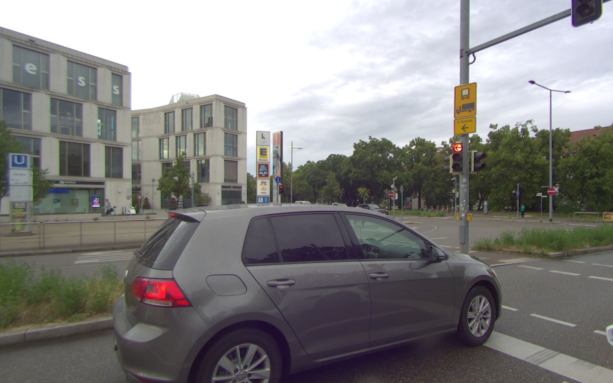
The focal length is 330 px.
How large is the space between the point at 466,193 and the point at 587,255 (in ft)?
152

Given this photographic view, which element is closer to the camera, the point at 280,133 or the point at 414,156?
the point at 280,133

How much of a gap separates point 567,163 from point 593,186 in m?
5.25

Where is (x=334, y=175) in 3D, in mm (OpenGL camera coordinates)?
(5776, 3185, -68284)

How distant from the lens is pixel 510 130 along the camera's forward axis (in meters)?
48.8

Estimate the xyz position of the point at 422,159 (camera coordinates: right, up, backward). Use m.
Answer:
(22.02, 5.84, -62.92)

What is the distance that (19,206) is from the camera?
1565cm

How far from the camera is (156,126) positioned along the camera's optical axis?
5453 centimetres

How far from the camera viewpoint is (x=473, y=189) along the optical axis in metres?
61.1

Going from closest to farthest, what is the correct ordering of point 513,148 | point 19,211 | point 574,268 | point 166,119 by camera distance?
point 574,268
point 19,211
point 513,148
point 166,119

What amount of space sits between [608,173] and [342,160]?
136 ft

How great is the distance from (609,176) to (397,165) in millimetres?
29237

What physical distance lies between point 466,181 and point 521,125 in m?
10.9

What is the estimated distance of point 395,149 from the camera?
61146 mm

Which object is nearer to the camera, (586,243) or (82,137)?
(586,243)

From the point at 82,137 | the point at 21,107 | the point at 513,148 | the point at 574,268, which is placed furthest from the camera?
the point at 513,148

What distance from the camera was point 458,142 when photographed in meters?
55.9

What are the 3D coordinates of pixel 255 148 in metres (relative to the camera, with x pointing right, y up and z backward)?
(-6.09, 4.92, -38.99)

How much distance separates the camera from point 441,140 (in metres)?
67.3

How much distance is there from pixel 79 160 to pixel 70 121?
10956 mm

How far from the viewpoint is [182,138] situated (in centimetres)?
5202

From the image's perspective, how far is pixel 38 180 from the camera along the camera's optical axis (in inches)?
910

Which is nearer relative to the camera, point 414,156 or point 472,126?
point 472,126
